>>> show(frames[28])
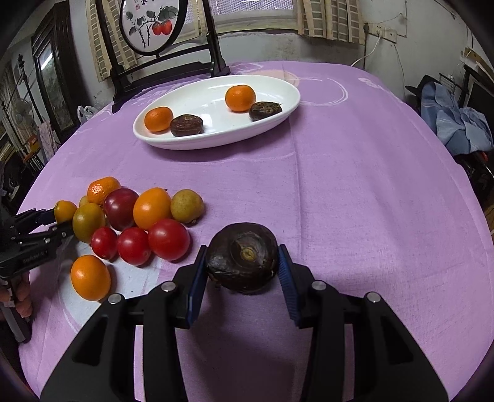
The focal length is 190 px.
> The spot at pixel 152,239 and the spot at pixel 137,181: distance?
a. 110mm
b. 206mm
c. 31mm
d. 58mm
a
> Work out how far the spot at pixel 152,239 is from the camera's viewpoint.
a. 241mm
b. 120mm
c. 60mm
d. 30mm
b
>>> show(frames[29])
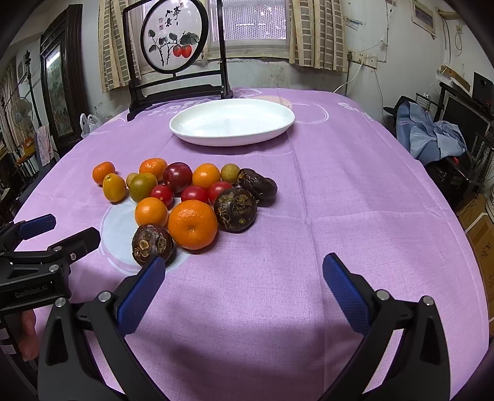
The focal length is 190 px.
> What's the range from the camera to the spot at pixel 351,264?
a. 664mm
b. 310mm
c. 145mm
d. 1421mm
c
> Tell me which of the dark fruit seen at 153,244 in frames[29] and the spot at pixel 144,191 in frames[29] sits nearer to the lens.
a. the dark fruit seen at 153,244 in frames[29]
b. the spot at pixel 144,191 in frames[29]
a
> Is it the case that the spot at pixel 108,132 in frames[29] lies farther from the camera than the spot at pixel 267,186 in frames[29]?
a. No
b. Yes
b
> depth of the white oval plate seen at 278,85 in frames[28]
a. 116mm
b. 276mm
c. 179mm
b
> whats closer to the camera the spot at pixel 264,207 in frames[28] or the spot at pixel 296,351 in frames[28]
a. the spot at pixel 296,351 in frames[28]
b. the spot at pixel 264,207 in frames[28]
a
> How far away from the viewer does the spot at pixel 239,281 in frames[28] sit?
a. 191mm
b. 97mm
b
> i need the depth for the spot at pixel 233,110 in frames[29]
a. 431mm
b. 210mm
a
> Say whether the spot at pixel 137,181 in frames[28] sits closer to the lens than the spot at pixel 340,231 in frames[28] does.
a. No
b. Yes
a
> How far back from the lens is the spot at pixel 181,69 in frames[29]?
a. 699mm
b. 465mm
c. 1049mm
b
